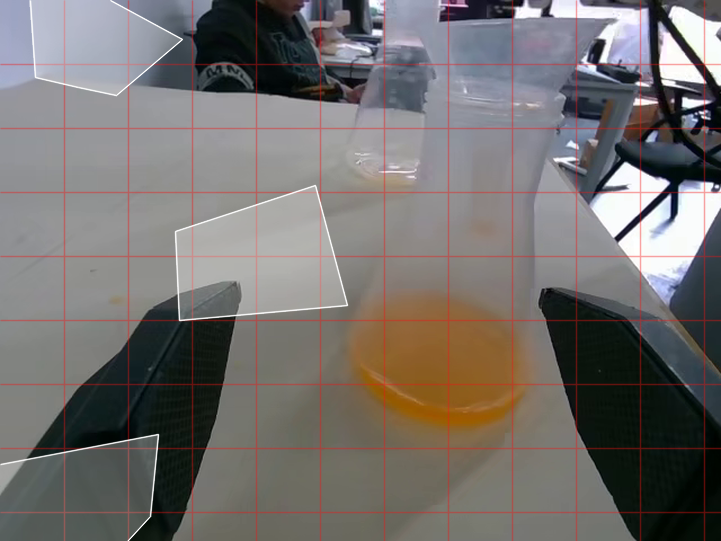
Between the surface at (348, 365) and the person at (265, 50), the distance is 0.956 metres.
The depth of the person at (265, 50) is 0.968 metres.
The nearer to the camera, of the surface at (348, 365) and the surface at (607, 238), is the surface at (348, 365).
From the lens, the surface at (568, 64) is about 0.127 metres away.
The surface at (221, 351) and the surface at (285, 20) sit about 1.134 metres from each other.
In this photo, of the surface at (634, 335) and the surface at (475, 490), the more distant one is the surface at (475, 490).
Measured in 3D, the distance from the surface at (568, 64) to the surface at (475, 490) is 0.141 metres.
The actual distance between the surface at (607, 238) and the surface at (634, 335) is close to 0.316 metres.
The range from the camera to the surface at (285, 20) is 1.036 metres.
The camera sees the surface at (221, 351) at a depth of 0.088 metres.
